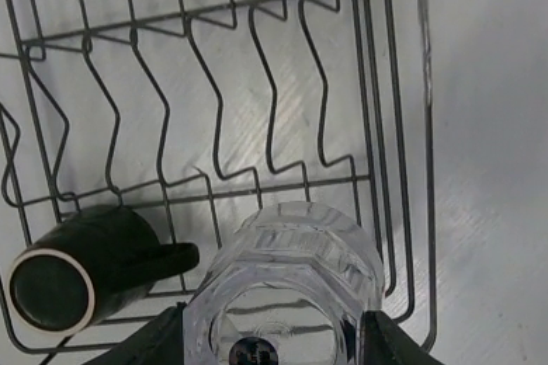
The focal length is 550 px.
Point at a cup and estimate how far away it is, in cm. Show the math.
Pixel: (101, 259)
Endpoints: (13, 310), (152, 230)
Apparent size = sqrt((152 - 13)**2 + (310 - 230)**2) = 160 px
True size ~ 9.5 cm
Distance from the camera = focal length * true size / apparent size = 550 * 9.5 / 160 = 32.7 cm
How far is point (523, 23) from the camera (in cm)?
32.6
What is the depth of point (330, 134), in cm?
35.1
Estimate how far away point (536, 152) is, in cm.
34.4
